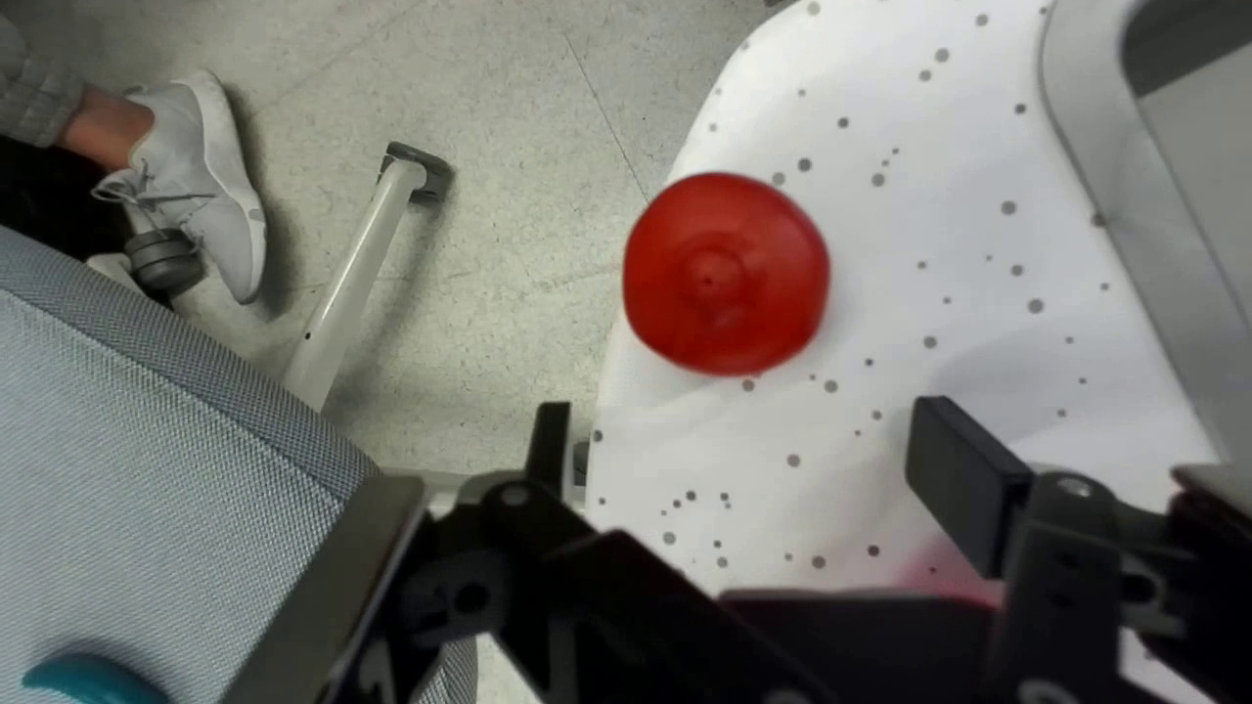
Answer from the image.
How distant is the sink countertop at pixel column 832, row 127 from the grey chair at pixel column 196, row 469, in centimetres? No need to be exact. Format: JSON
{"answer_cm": 29}
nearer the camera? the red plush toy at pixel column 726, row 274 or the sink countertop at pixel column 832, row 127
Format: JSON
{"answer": "red plush toy"}
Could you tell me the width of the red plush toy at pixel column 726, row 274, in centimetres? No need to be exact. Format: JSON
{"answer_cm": 4}
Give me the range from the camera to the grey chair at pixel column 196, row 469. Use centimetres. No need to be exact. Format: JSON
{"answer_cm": 31}
